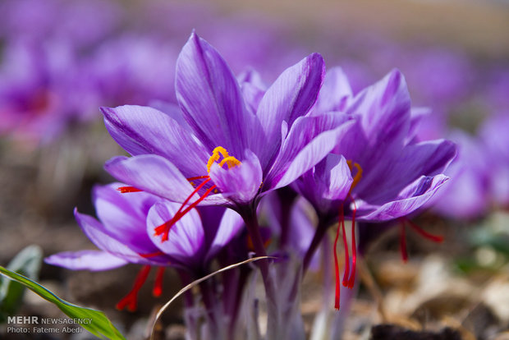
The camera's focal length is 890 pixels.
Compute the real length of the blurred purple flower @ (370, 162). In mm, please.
68 mm

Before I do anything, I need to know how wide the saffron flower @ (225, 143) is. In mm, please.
63 mm

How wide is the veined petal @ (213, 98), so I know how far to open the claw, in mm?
16 mm

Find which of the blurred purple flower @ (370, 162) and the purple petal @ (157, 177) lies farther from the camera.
the blurred purple flower

